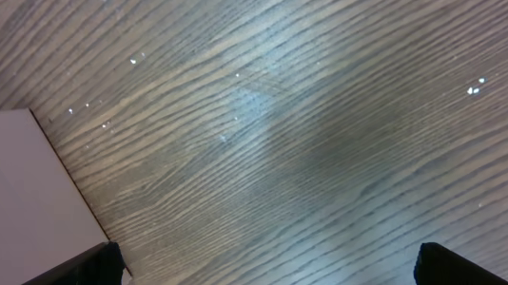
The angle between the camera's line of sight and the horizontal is 76 deg.
